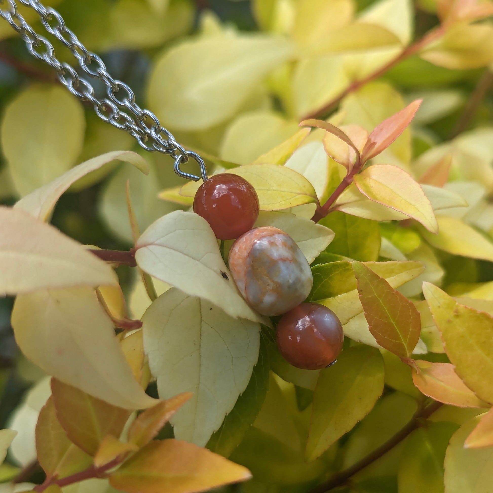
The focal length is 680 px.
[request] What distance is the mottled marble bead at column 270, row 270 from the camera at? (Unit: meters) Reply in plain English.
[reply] In this image, the depth of the mottled marble bead at column 270, row 270 is roughly 0.075 meters.
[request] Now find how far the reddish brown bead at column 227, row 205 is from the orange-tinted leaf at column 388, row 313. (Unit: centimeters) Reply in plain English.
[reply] The segment joining the orange-tinted leaf at column 388, row 313 and the reddish brown bead at column 227, row 205 has a length of 2.2 centimeters.
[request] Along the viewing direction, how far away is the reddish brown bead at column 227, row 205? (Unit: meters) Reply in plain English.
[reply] Measured from the camera, the reddish brown bead at column 227, row 205 is 0.079 meters away.
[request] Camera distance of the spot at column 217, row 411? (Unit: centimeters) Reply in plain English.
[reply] In camera coordinates, the spot at column 217, row 411 has a depth of 7.4 centimeters.
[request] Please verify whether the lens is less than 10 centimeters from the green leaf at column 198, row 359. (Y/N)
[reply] Y
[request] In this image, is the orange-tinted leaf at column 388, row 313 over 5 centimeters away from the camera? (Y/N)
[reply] Y
